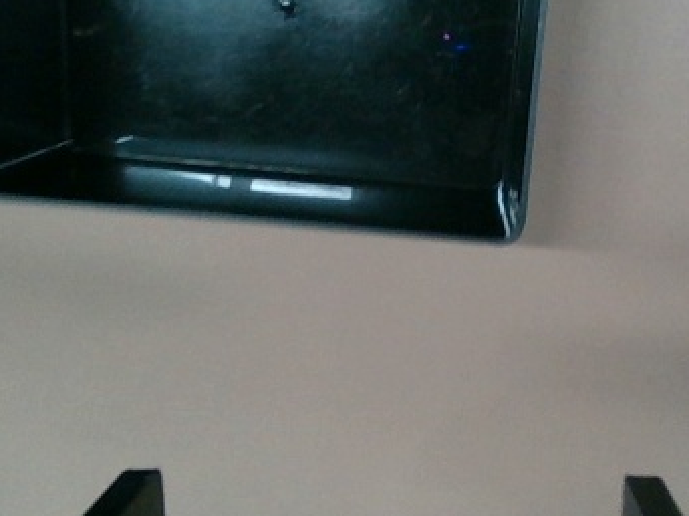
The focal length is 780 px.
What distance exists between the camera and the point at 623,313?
525mm

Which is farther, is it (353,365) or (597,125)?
(353,365)

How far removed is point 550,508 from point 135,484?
49.1 centimetres

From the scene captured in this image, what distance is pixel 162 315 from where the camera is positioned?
1.926ft

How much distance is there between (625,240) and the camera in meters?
0.51

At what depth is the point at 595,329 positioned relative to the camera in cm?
53.2

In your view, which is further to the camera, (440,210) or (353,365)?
(353,365)

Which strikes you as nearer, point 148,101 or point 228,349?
point 148,101

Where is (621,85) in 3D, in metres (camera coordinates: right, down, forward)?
(0.180, -0.112, 0.484)

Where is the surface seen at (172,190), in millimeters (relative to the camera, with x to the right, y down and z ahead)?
(-108, -44, 511)

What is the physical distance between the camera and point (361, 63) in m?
0.51

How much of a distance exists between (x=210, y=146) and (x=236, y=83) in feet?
0.15

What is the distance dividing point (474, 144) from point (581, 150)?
0.234ft

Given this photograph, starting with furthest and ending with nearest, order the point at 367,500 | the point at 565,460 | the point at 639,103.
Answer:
1. the point at 367,500
2. the point at 565,460
3. the point at 639,103

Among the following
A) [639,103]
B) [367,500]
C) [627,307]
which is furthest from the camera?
[367,500]

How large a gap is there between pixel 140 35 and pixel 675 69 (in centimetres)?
35.4

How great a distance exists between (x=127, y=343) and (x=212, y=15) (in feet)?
0.80

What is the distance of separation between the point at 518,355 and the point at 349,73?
0.749 ft

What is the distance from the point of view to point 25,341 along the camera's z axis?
0.61 m

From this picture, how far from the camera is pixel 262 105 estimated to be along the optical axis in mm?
530

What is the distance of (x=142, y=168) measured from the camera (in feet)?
1.80

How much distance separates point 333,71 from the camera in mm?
514

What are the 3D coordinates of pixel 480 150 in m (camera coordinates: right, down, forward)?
(0.091, -0.072, 0.511)
